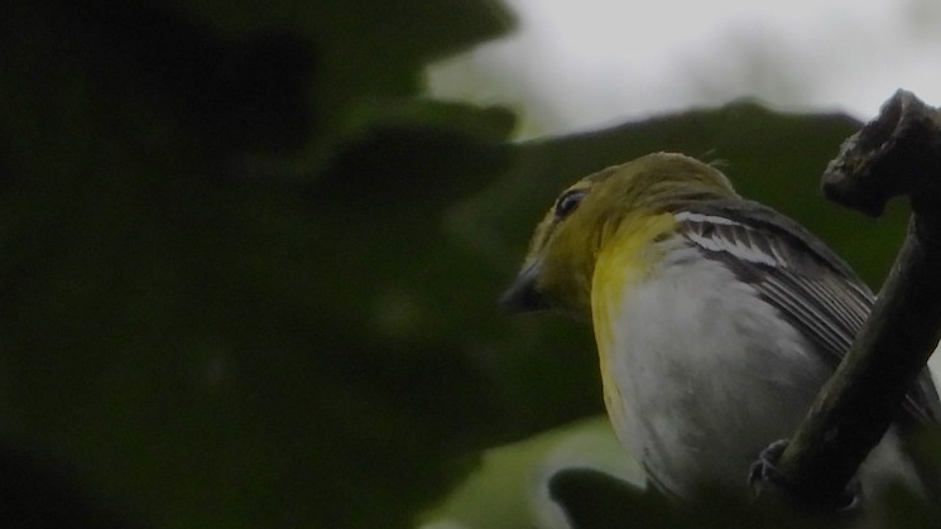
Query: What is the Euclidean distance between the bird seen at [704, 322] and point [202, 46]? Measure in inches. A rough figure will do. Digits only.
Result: 10
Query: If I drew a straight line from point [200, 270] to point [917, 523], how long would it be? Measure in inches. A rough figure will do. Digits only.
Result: 3
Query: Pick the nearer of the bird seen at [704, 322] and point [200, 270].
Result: point [200, 270]
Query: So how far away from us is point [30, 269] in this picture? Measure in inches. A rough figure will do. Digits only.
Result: 10
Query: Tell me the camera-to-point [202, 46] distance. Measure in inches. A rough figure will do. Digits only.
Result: 10
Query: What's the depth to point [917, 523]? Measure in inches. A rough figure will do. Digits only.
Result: 8
